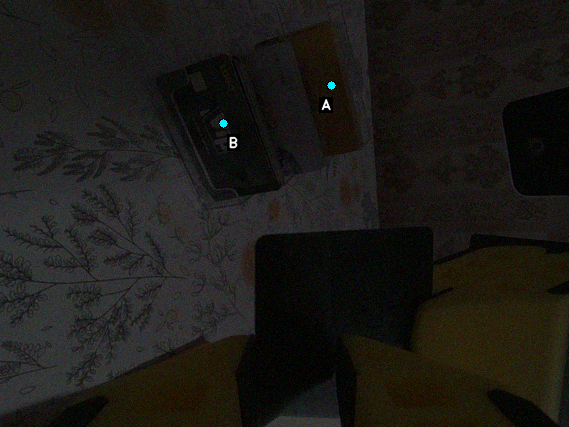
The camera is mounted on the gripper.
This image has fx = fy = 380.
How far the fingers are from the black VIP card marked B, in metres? about 0.182 m
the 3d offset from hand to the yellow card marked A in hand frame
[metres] right: 0.025 m; up: 0.037 m; forward: 0.198 m
